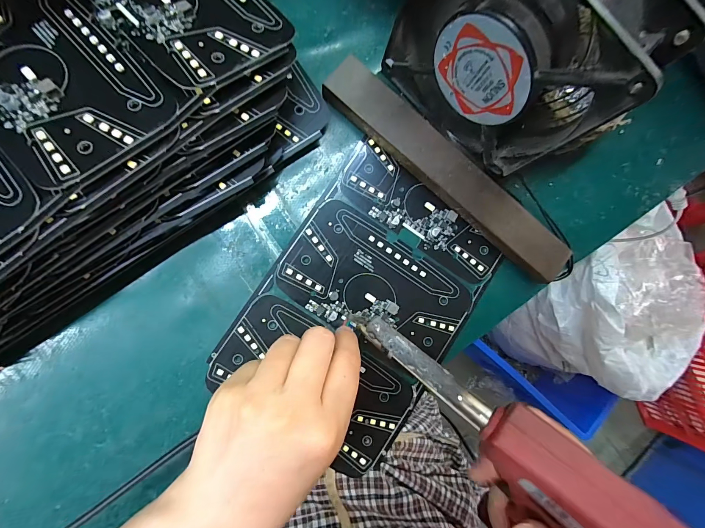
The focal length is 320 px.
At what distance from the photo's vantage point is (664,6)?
13.1 centimetres

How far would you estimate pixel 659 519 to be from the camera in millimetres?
128

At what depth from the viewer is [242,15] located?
0.595ft

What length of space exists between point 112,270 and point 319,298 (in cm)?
12.7

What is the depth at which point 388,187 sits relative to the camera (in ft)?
0.76

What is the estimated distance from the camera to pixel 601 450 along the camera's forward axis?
1052 mm

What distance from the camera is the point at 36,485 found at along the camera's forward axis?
7.84 inches

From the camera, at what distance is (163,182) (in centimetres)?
17.3

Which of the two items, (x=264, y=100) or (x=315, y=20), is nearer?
(x=264, y=100)

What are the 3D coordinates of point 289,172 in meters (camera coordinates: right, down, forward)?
(-0.045, -0.064, 0.225)

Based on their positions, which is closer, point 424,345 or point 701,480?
point 424,345

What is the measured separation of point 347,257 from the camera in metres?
0.23

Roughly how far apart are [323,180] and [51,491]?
0.26 m

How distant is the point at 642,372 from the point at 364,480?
610 millimetres

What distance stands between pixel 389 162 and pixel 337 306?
111 millimetres

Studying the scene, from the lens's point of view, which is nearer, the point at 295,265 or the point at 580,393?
the point at 295,265

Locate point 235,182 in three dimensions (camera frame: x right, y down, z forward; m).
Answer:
(-0.071, -0.050, 0.195)

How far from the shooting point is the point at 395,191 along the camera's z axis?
232mm

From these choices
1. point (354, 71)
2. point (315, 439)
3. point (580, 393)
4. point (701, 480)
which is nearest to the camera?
point (315, 439)

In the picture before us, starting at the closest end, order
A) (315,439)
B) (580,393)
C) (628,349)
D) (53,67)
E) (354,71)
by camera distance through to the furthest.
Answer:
(315,439)
(53,67)
(354,71)
(628,349)
(580,393)

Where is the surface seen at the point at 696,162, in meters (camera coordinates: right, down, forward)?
(0.287, -0.085, 0.267)

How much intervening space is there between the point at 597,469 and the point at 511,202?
0.528 feet
